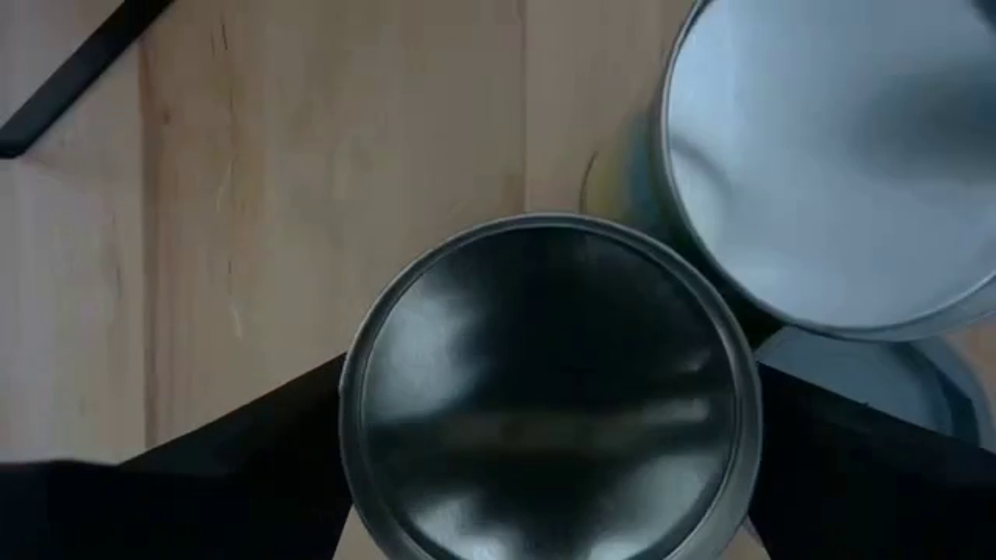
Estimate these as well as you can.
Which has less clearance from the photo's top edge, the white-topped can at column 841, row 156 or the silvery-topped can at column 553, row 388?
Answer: the white-topped can
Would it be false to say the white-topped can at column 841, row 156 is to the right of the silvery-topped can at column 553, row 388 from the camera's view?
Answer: no
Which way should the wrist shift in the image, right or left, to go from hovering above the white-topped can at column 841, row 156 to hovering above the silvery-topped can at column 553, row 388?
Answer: left
